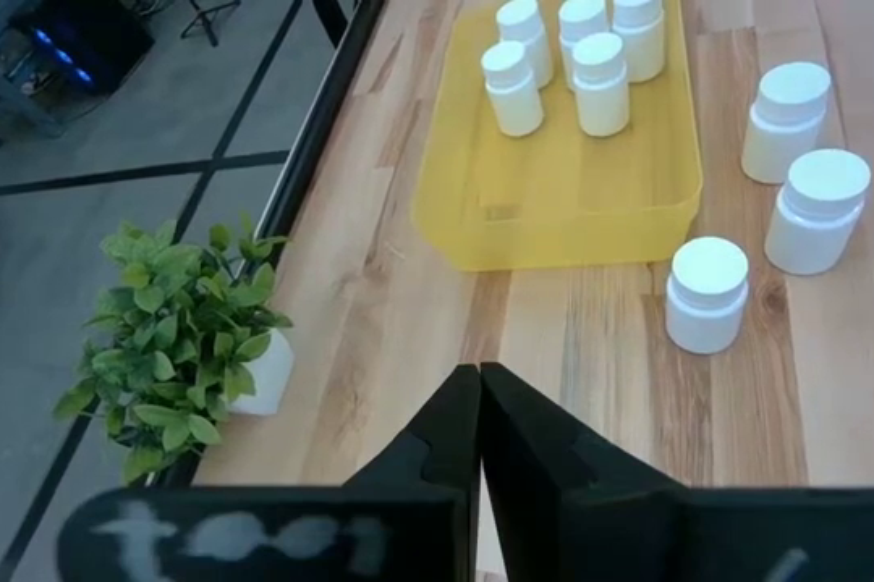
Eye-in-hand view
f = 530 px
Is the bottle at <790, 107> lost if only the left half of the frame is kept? yes
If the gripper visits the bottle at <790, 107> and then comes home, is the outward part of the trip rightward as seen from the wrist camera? yes
